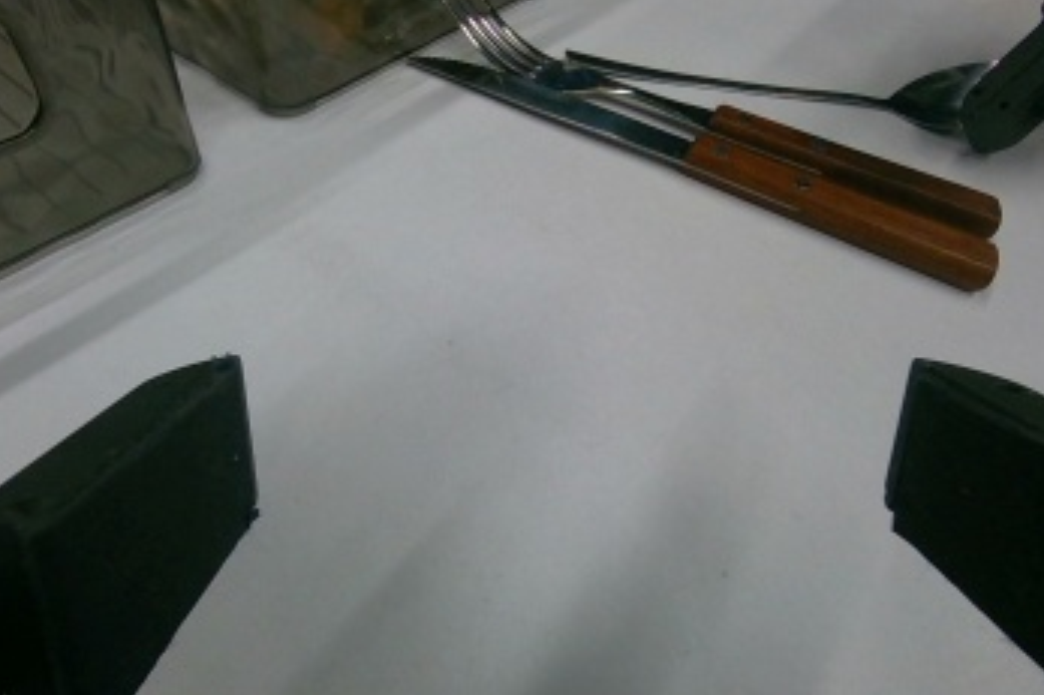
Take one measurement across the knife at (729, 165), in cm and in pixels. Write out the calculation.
True span ≈ 18.6 cm
Edges: (473, 63), (995, 272)
Span in the image = √((995 - 473)² + (272 - 63)²) = 562 px
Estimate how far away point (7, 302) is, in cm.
15.9
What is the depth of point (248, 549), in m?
0.130
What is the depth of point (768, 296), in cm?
19.2
